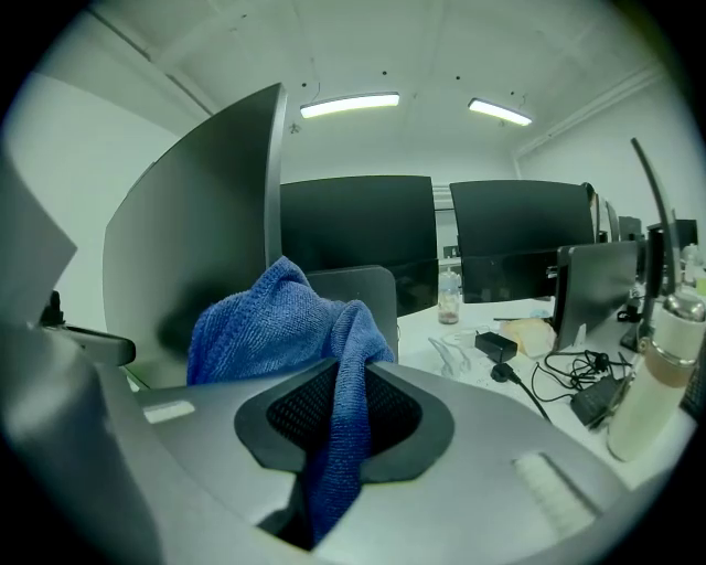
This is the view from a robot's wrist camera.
The range from the camera to the spot at pixel (375, 142) is 2.6 m.
The Euclidean distance from the spot at pixel (374, 151) to the spot at pixel (436, 275) measures 3.2 m.
In this image, the depth of the spot at pixel (456, 144) is roughly 2.4 m.
Seen from the camera, the spot at pixel (416, 245) lies at a depth of 0.4 m.
Relative to the camera, the spot at pixel (436, 275) sits at a depth of 0.4 m.
From the viewpoint of this photo, the spot at pixel (320, 170) is 2.8 m away.
In camera coordinates, the spot at pixel (457, 145) has a depth of 2.4 m.
